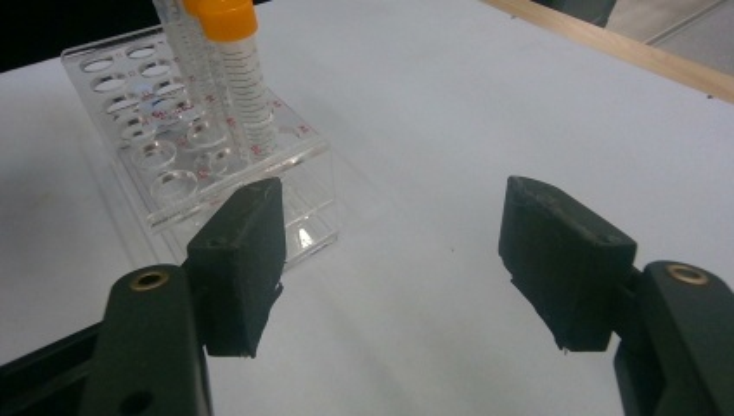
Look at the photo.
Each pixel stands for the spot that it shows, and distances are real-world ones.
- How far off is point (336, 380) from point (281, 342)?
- 3.2 cm
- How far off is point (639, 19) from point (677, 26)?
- 17.6 cm
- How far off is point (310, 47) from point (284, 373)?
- 29.7 cm
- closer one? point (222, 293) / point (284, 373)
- point (222, 293)
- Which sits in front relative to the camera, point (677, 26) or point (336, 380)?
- point (336, 380)
